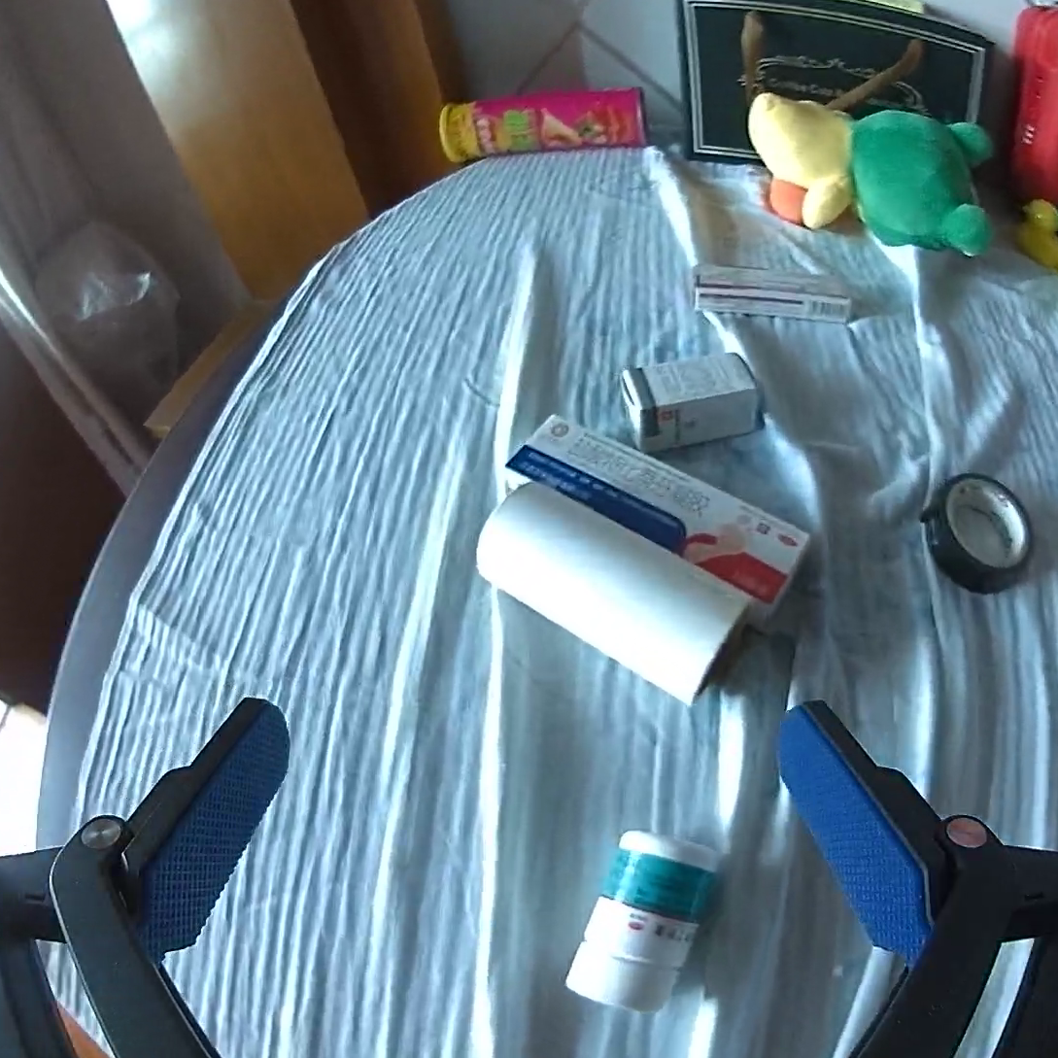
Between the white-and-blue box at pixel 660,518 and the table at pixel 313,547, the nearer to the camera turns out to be the white-and-blue box.
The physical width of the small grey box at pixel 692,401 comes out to 4.1 cm.
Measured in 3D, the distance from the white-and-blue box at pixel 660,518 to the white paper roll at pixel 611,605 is 4.9 cm.
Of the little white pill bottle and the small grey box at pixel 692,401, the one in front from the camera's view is the little white pill bottle.
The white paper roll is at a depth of 20.2 cm.
